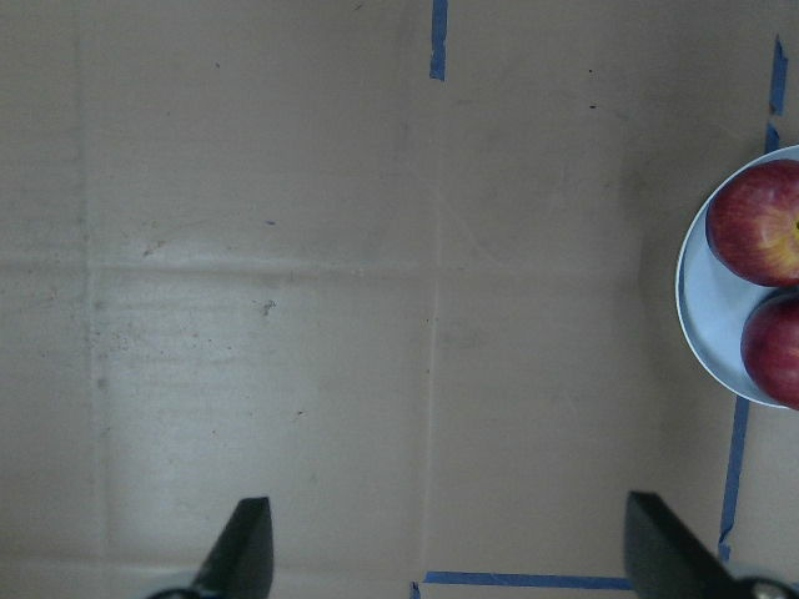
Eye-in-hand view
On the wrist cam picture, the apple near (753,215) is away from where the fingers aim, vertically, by 4 inches up.
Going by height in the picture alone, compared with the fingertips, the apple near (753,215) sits higher.
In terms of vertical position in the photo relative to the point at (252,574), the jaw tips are further up.
